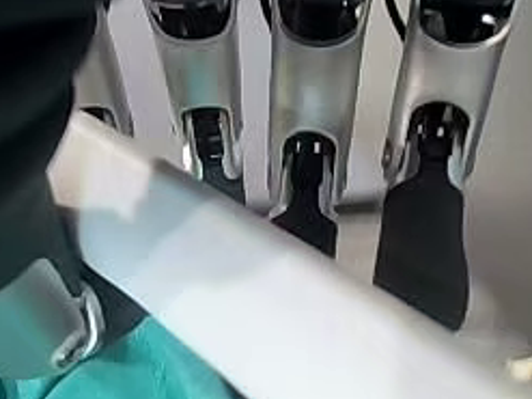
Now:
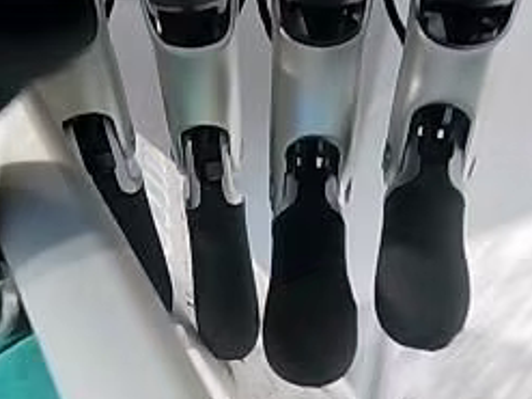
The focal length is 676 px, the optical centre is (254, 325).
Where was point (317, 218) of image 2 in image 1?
moved
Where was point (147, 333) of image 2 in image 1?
moved
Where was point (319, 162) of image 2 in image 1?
moved
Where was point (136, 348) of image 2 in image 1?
moved
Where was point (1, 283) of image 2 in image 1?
on the gripper
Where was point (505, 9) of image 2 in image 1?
on the gripper
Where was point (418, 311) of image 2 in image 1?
moved
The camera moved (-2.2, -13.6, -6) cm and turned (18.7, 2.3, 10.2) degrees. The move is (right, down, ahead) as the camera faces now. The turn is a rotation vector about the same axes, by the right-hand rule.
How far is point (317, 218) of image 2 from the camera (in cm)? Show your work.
Same point in image 1: it moved, so can't triangulate
Depth ~ 12.0 cm
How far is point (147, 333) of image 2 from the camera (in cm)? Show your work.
Same point in image 1: it moved, so can't triangulate
Depth ~ 7.2 cm
